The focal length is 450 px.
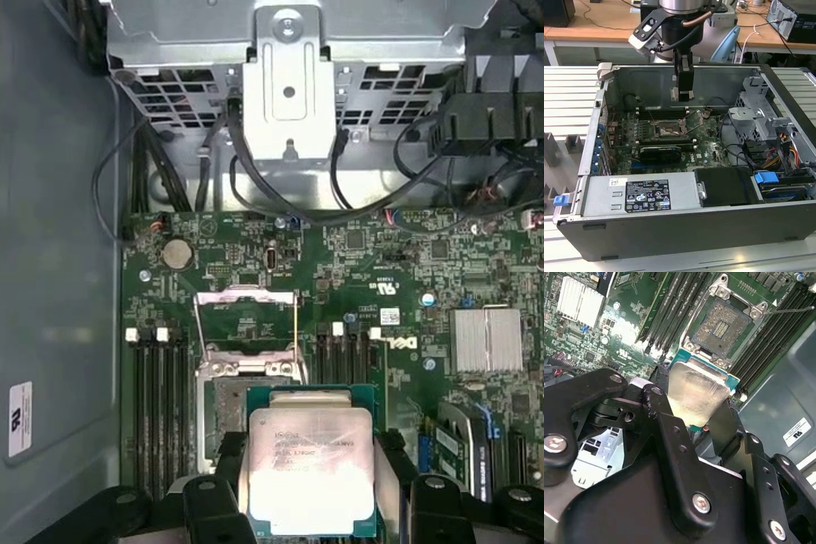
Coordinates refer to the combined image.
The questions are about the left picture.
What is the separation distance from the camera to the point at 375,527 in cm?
15.1

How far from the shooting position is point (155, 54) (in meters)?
0.243

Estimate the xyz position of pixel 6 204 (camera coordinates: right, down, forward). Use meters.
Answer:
(-0.108, -0.027, 0.185)

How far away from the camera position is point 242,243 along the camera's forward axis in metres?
0.314

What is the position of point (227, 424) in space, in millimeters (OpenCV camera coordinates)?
(-30, 102, 302)

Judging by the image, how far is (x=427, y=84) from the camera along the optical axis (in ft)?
0.856

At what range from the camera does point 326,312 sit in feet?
1.007

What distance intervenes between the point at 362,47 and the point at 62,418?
0.829ft

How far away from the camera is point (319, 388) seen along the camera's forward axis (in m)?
0.170

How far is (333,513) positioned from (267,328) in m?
0.166

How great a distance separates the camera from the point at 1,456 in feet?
0.612

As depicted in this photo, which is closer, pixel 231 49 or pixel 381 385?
pixel 231 49

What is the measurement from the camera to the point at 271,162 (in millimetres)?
238

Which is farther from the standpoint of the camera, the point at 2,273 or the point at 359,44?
the point at 359,44

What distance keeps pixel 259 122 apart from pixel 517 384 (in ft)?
0.787

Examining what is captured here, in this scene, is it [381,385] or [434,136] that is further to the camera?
[381,385]

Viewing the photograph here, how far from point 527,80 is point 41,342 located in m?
0.284
